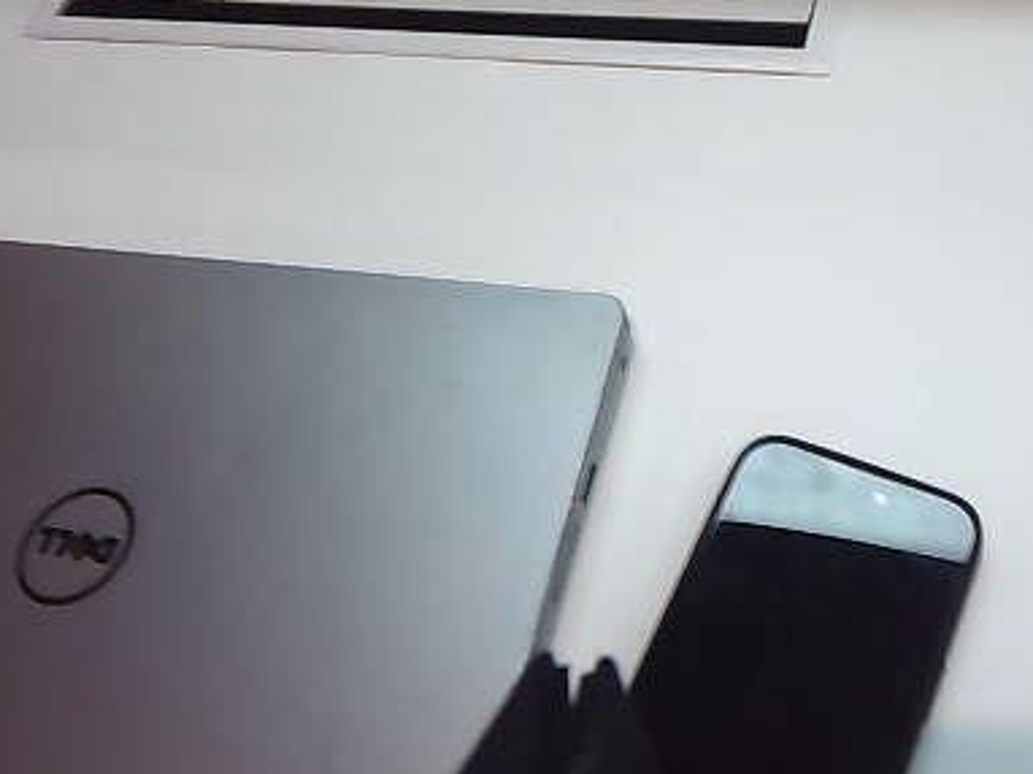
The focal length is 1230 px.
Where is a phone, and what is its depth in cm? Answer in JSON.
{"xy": [801, 669], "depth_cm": 35.1}
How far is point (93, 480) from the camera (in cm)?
41.9
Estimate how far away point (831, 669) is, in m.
0.35
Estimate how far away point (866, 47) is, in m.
0.50
